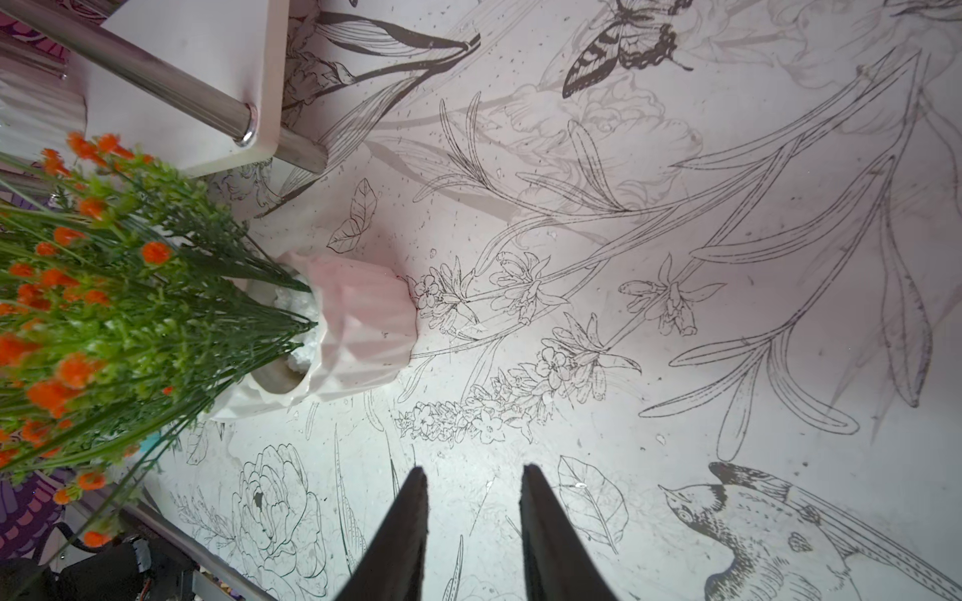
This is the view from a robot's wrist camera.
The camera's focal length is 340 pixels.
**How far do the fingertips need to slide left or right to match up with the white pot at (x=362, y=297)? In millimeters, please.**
left 68 mm

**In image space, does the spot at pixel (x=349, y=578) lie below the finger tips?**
yes

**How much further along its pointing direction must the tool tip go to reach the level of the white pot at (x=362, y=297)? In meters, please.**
0.121 m

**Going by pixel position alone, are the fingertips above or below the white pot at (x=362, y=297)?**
below

